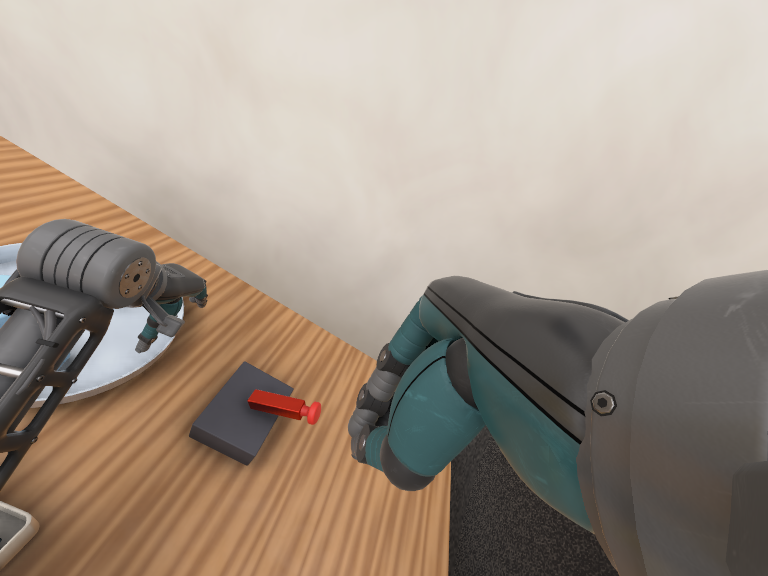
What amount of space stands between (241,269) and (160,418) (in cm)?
96.1

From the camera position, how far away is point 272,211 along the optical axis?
1091 millimetres

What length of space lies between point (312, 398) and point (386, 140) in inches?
29.59

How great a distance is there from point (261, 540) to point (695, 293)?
54.2 cm

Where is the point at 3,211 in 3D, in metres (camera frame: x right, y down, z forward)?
(-0.672, -0.135, 0.501)

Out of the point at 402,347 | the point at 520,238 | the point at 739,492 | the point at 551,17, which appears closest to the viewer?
the point at 739,492

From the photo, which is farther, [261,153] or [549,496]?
[261,153]

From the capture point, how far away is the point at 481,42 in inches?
27.62

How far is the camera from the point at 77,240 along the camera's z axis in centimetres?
25.3

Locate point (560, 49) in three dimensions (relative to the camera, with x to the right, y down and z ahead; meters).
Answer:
(0.422, -0.570, 0.678)

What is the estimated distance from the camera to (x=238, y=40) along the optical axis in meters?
0.811

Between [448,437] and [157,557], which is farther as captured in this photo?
[157,557]

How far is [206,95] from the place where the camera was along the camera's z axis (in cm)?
91.2

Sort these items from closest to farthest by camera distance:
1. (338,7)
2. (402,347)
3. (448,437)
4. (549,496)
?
(549,496) < (448,437) < (402,347) < (338,7)

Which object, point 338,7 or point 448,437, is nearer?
point 448,437

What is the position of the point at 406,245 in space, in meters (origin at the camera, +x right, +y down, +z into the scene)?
(0.083, -0.157, 1.045)

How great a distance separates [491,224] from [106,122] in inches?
56.34

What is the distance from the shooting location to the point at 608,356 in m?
0.049

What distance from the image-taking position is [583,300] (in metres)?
1.011

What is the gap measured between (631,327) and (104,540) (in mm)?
540

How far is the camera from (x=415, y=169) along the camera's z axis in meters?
0.895

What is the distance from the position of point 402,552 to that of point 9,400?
54.0 centimetres

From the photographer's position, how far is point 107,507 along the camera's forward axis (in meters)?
0.344
